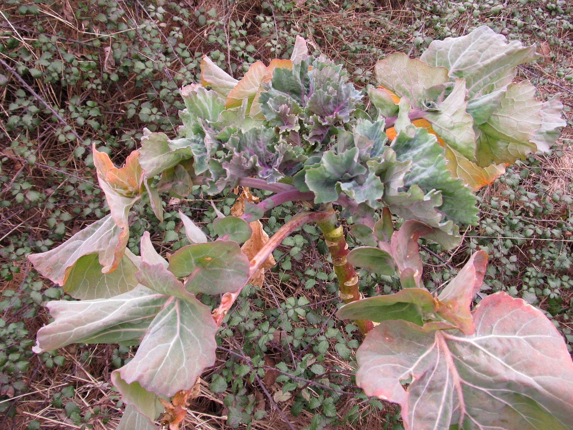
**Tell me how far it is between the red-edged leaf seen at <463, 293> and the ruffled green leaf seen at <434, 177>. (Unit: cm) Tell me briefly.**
About 13.5 centimeters apart.

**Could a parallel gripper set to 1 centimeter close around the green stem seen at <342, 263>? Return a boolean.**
false

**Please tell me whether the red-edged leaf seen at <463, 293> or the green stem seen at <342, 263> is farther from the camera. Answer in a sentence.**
It's the green stem.

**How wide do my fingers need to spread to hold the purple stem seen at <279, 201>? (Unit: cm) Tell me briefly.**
Around 1.5 centimeters, I'd say.

